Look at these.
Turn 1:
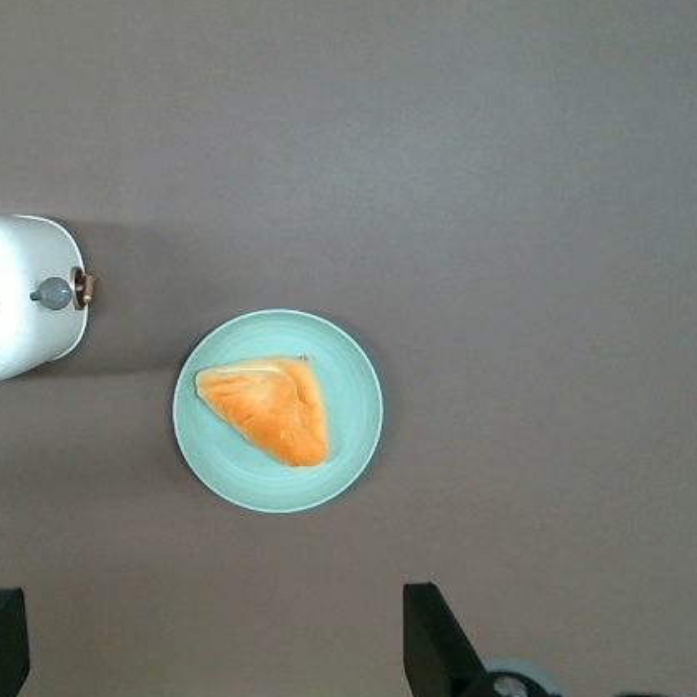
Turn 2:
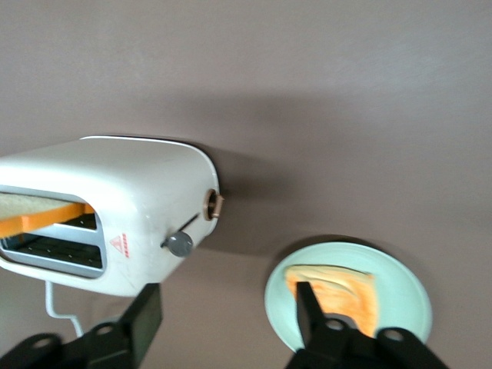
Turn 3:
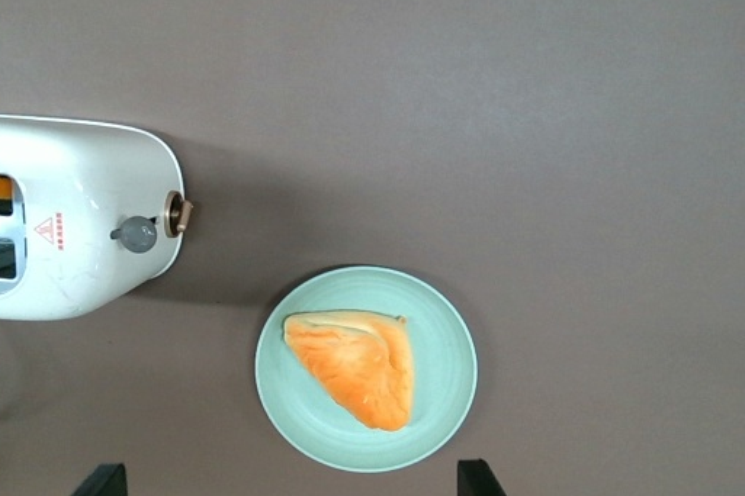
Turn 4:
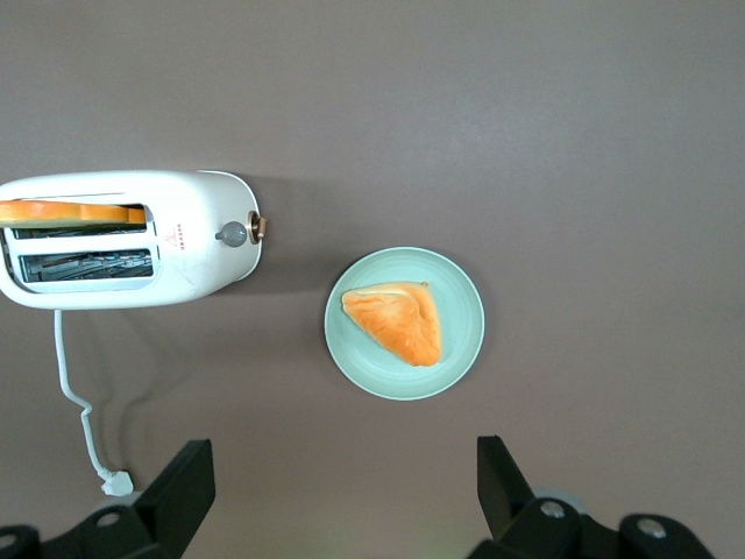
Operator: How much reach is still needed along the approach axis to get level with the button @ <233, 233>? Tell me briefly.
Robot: Approx. 0.276 metres.
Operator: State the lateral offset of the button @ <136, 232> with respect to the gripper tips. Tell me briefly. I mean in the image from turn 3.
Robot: Approximately 0.118 metres to the left.
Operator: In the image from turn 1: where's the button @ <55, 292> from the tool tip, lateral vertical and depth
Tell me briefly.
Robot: Roughly 0.143 metres to the left, 0.063 metres up and 0.325 metres forward.
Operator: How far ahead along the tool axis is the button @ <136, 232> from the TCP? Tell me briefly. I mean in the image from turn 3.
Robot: Close to 0.215 metres.
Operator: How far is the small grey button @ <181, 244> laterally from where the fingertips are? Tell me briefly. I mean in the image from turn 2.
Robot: 0.051 metres to the left, roughly.
